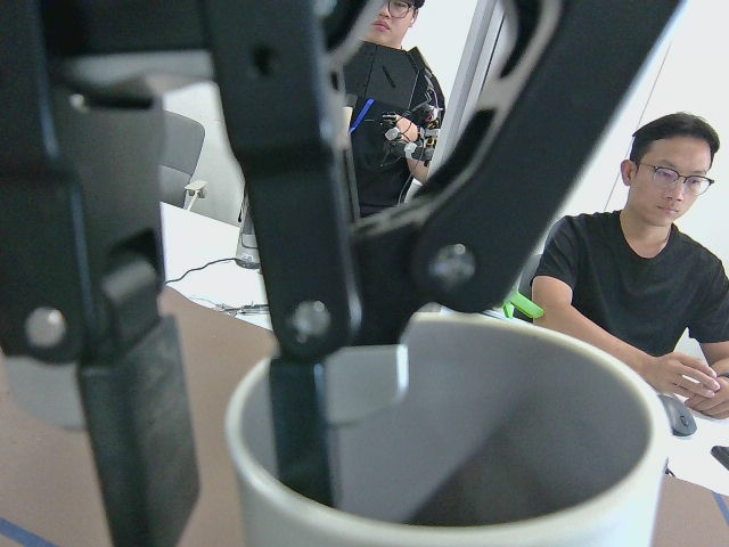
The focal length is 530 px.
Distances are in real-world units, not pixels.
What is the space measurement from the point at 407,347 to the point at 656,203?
132.2 cm

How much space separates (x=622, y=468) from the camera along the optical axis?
0.118 m

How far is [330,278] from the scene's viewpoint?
78 millimetres

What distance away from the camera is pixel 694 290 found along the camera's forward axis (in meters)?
1.302

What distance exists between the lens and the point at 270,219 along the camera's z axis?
0.075m

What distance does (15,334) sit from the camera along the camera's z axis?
0.080 meters

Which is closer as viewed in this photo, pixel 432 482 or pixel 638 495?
pixel 638 495

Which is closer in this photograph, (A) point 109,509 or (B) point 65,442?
(A) point 109,509

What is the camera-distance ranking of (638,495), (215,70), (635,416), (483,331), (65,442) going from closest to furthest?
(215,70) → (638,495) → (635,416) → (483,331) → (65,442)

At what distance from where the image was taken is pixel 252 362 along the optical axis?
0.642 m

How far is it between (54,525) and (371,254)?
413 millimetres

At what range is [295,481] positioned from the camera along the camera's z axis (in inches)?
3.46

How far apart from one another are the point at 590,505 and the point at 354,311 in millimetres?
51

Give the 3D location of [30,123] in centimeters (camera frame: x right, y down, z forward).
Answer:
(-4.4, -1.9, 6.9)

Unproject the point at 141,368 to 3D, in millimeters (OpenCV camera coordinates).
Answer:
(-38, 16, 89)

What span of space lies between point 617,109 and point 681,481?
0.709 metres

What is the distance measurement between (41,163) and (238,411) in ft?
0.197

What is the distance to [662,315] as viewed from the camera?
131.8 cm

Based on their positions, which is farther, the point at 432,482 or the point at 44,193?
the point at 432,482

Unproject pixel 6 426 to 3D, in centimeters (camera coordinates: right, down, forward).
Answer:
(-30.9, 13.3, 45.0)

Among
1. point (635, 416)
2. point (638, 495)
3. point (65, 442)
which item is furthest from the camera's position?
point (65, 442)

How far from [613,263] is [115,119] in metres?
1.430

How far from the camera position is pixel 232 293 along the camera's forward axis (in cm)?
105.8
